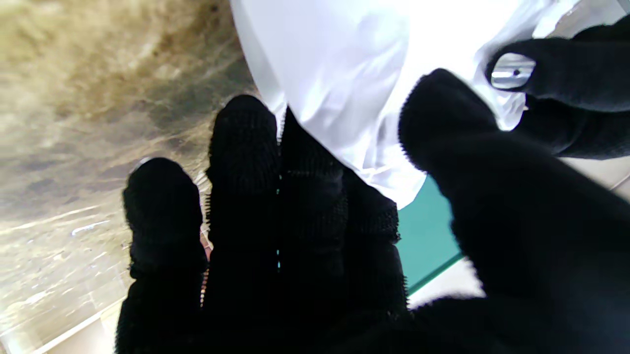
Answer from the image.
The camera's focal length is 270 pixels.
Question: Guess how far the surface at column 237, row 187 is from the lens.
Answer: 3.2 inches

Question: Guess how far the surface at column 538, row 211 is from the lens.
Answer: 1.9 inches

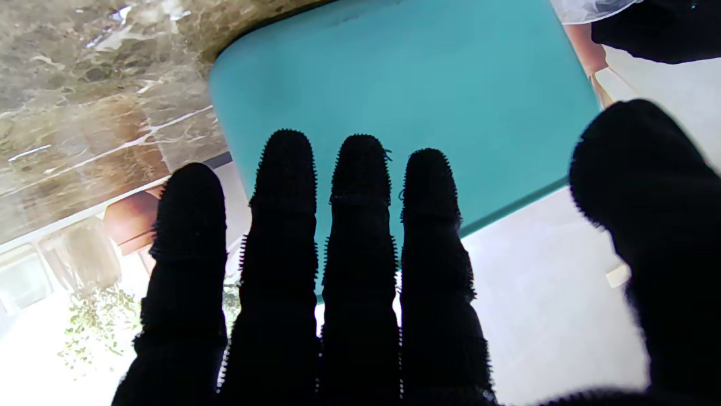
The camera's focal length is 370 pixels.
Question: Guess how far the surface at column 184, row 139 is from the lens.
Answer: 13.1 inches

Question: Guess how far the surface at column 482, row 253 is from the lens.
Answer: 23.5 inches

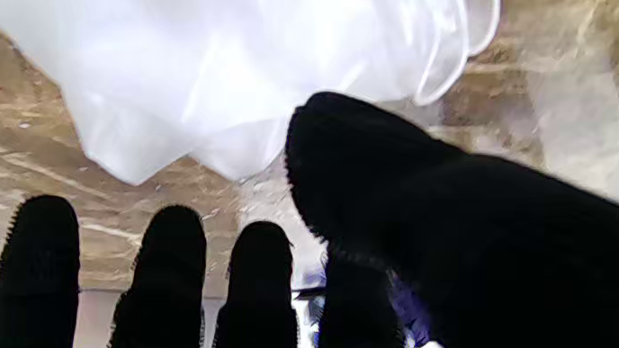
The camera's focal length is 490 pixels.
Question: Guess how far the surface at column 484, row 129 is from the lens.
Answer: 9.7 inches

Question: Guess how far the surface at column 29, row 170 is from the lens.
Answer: 9.1 inches

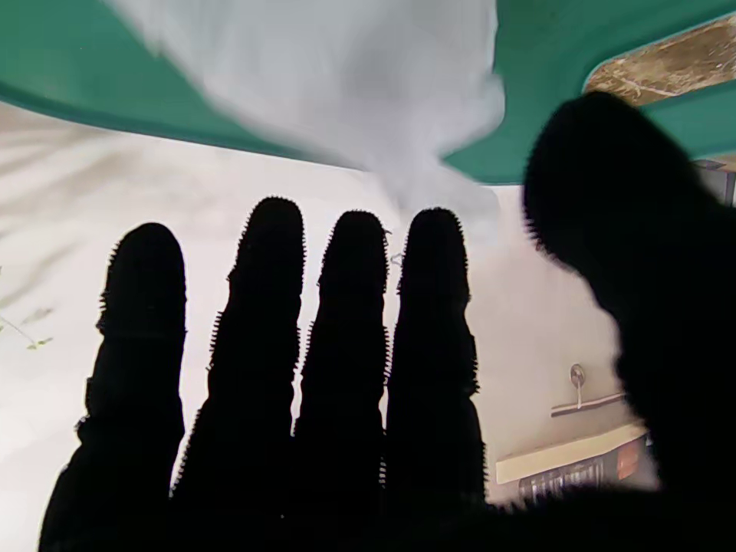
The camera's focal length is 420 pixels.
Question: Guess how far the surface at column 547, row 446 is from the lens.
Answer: 22.3 inches

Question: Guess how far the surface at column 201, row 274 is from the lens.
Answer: 14.3 inches

